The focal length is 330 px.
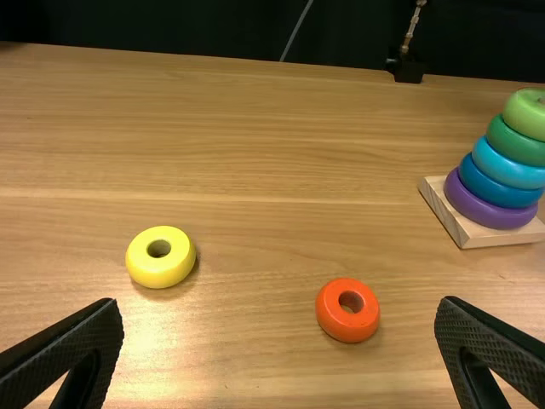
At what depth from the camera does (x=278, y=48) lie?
583 mm

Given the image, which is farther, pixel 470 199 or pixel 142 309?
pixel 470 199

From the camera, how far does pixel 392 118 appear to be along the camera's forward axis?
18.16 inches

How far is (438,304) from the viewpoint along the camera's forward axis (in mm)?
247

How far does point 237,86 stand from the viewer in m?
0.485

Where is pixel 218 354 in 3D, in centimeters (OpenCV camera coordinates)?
(-3.5, 9.3, 20.5)

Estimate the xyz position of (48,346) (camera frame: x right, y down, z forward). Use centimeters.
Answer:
(-4.4, 2.8, 6.4)

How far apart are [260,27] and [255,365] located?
0.532 m

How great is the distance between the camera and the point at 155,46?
560 millimetres

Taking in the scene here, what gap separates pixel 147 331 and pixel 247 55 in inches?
19.97

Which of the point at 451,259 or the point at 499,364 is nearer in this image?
the point at 499,364

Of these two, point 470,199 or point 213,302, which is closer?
point 213,302

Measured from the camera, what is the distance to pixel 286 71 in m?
0.546

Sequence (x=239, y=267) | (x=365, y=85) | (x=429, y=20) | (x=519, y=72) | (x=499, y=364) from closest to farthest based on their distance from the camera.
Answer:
(x=499, y=364) < (x=239, y=267) < (x=365, y=85) < (x=429, y=20) < (x=519, y=72)

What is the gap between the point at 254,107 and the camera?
442mm

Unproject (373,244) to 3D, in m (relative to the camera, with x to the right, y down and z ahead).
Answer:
(0.084, 0.036, 0.285)

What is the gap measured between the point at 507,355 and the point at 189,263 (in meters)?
0.205

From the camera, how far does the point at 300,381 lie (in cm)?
19.8

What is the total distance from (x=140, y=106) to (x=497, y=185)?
15.48 inches

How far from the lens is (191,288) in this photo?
9.32 inches

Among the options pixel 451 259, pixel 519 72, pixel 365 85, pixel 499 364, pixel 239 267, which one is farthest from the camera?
pixel 519 72

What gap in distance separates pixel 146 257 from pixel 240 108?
10.51 inches

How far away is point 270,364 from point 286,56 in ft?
1.793
